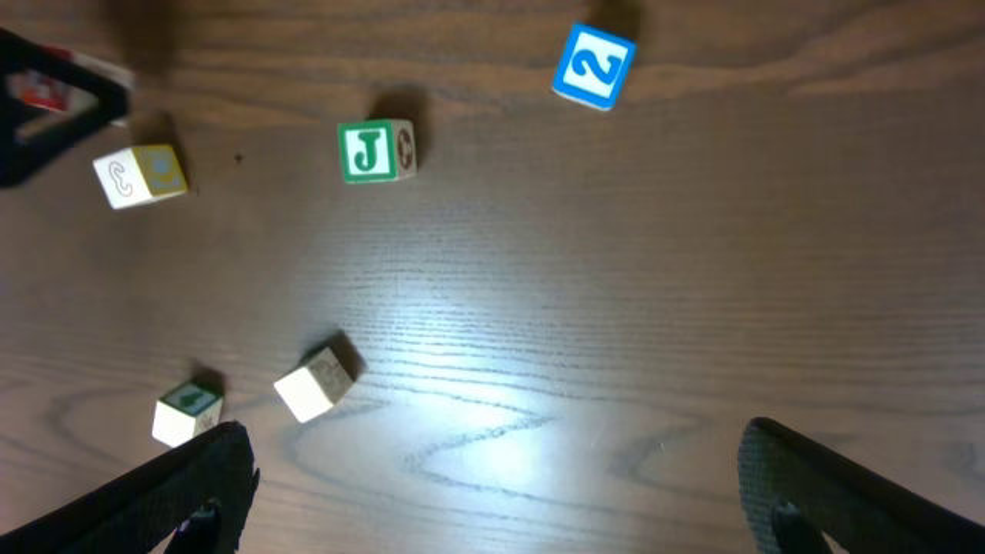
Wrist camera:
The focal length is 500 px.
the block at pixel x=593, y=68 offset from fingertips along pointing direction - 0.167 m
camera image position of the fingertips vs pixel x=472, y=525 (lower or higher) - Higher
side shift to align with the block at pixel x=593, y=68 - Right: 0.045 m
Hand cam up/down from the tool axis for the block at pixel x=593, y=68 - Up
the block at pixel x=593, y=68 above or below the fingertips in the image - Above
